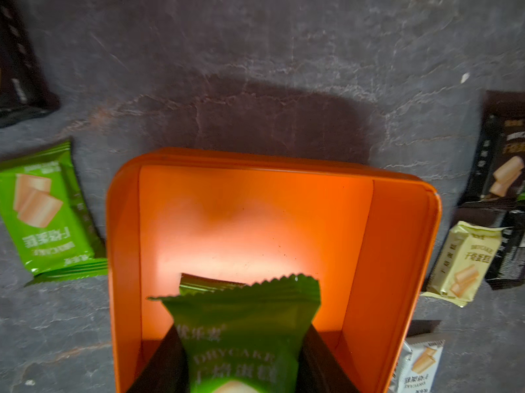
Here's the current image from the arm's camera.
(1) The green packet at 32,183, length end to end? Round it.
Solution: Best guess, 8 cm.
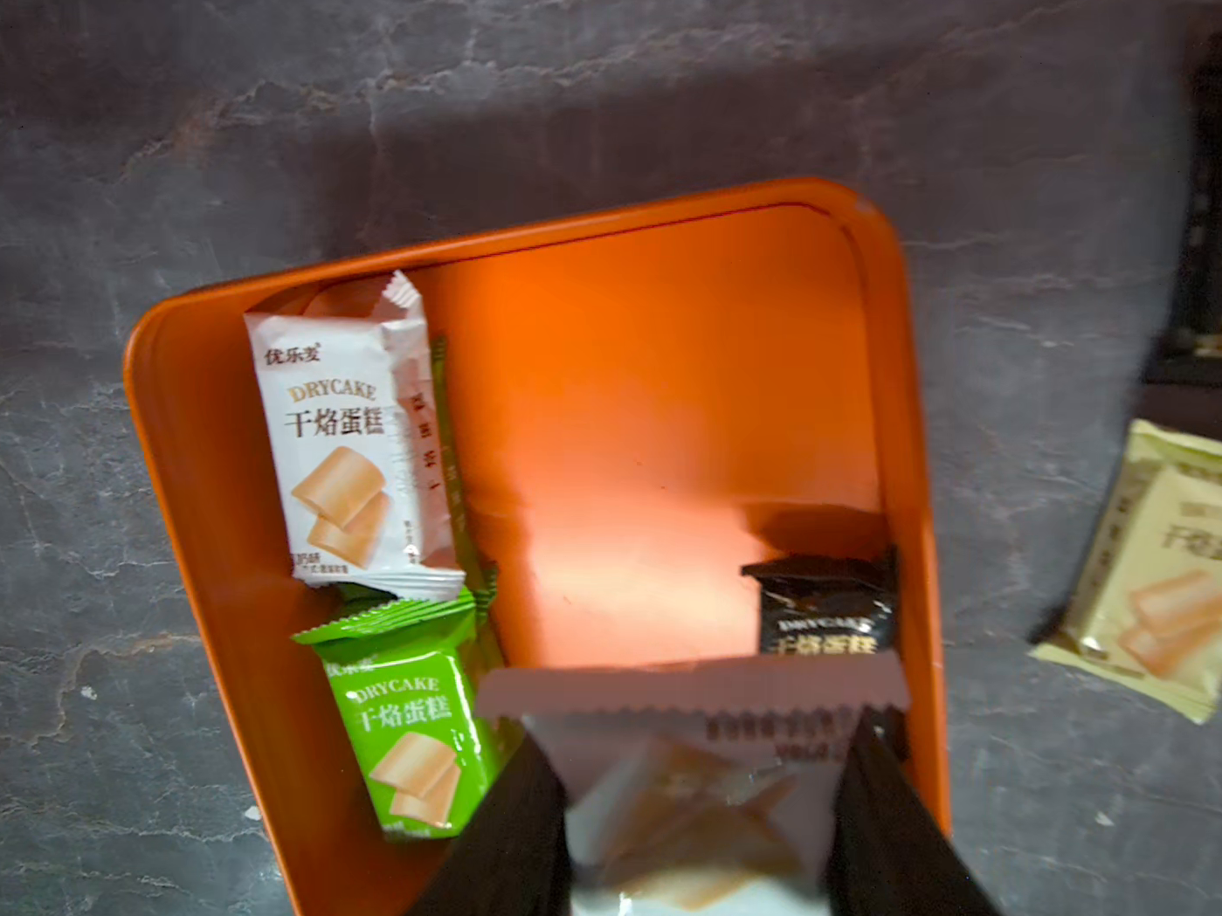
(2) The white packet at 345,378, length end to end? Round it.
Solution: Best guess, 8 cm.
